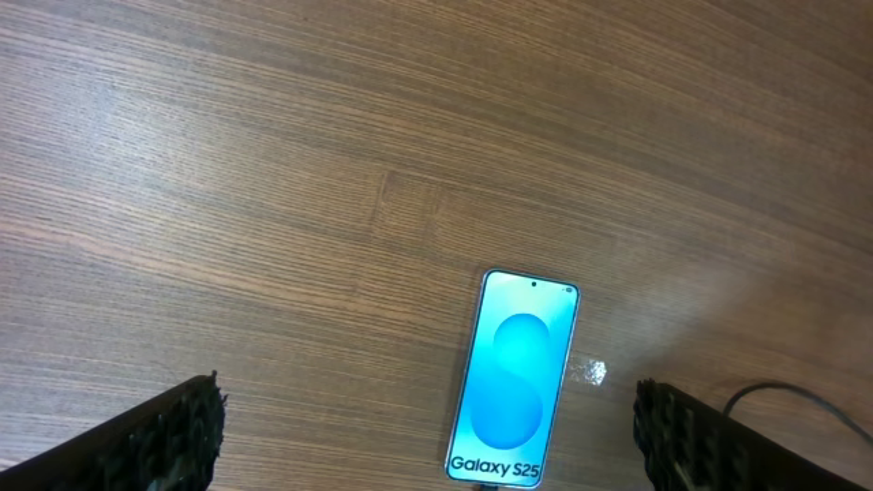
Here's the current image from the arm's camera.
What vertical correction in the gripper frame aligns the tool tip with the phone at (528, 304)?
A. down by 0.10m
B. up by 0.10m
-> A.
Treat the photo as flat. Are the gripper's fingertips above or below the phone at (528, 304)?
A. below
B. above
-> A.
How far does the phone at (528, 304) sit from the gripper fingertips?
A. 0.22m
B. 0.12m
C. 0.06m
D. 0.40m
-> A.
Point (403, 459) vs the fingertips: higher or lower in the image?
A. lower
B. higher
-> A.
